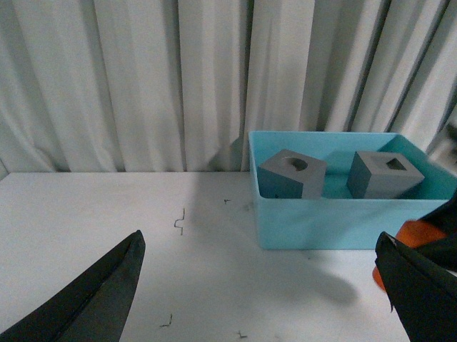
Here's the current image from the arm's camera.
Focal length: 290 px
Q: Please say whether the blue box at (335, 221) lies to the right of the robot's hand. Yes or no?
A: Yes.
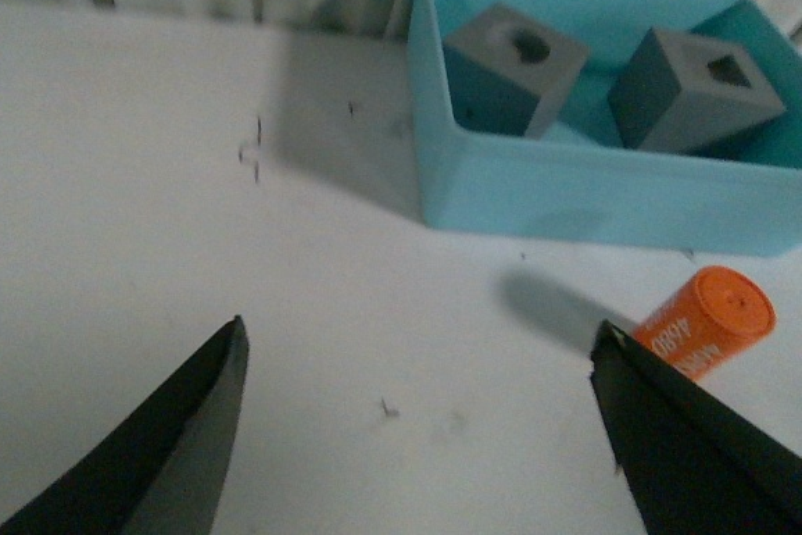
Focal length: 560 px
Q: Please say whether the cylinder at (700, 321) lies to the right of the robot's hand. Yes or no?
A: Yes.
